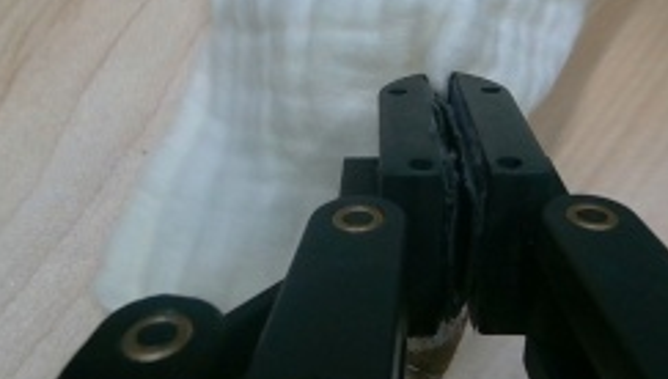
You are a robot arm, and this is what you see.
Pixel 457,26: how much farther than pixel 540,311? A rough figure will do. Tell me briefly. The additional distance from the camera to pixel 457,26, beyond pixel 540,311, is 4 centimeters.
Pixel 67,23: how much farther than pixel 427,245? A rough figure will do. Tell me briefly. The additional distance from the camera to pixel 67,23, beyond pixel 427,245, is 6 centimeters.
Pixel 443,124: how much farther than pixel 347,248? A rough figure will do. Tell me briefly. The additional distance from the camera to pixel 443,124, beyond pixel 347,248, is 3 centimeters.
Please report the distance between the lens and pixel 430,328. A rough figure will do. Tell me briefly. From the lens, pixel 430,328 is about 9 centimeters away.
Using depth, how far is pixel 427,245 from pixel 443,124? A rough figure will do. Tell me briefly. The distance from pixel 427,245 to pixel 443,124 is 3 centimeters.
